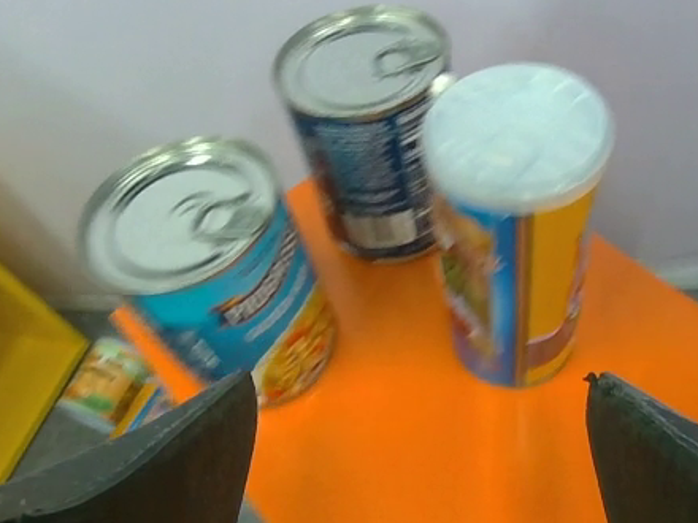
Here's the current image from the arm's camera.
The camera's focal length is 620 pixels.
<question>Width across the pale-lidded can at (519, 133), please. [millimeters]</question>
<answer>58 millimeters</answer>
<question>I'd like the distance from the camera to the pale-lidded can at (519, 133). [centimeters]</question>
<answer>21.0 centimeters</answer>
